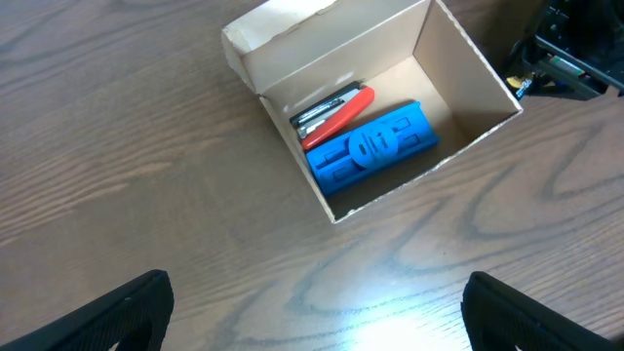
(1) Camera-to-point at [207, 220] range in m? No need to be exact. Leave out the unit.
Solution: 0.38
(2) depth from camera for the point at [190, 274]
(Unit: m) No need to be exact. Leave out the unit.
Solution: 0.37
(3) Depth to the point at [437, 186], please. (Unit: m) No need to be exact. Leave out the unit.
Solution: 0.36
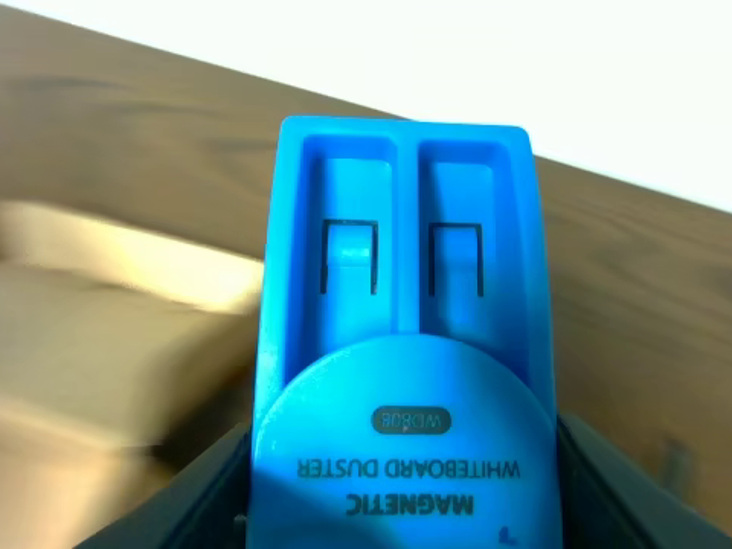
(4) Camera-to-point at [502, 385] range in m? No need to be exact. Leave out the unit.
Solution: 0.08
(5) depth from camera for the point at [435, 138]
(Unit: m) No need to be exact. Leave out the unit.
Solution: 0.10
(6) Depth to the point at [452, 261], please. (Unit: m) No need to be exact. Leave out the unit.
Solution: 0.10
